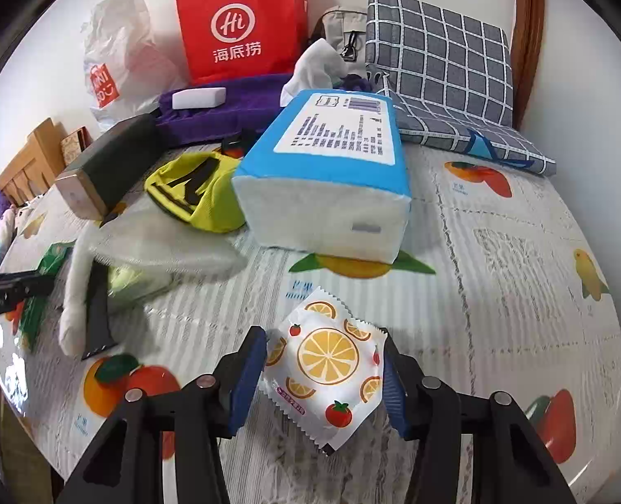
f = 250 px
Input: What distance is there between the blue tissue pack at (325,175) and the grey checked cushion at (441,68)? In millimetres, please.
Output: ~359mm
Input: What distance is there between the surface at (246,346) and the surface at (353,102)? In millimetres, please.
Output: ~188mm
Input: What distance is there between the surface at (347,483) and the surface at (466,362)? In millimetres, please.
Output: ~86mm
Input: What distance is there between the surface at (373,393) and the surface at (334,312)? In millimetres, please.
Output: ~44mm
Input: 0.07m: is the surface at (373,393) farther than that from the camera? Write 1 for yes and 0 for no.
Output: 1
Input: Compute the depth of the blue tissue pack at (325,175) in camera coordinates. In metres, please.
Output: ~0.113m
